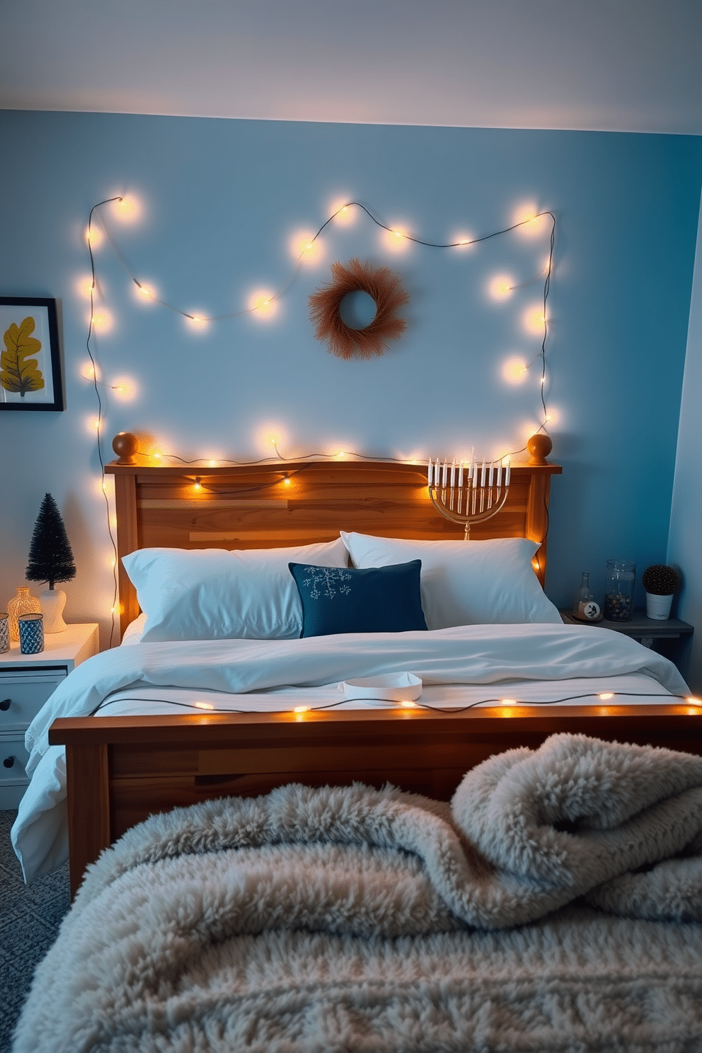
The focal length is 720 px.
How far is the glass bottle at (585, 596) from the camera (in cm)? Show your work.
Opposite edges: (586, 572), (586, 621)
True size ≈ 20.3 cm
Size in pixels = 621 − 572 = 49 px
Distance = focal length × true size / size in pixels = 720 × 20.3 / 49 = 298.3 cm
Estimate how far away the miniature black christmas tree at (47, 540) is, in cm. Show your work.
Opposite edges: (50, 493), (35, 580)
True size ≈ 33.4 cm
Size in pixels = √((50 − 35)² + (580 − 493)²) = 88 px
Distance = focal length × true size / size in pixels = 720 × 33.4 / 88 = 273.3 cm
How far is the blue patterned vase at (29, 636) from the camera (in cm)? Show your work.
Opposite edges: (29, 613), (32, 654)
True size ≈ 14.3 cm
Size in pixels = √((32 − 29)² + (654 − 613)²) = 41 px
Distance = focal length × true size / size in pixels = 720 × 14.3 / 41 = 251.1 cm
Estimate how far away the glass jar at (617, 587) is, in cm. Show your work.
Opposite edges: (621, 561), (617, 621)
True size ≈ 25.2 cm
Size in pixels = √((621 − 617)² + (621 − 561)²) = 60 px
Distance = focal length × true size / size in pixels = 720 × 25.2 / 60 = 302.4 cm
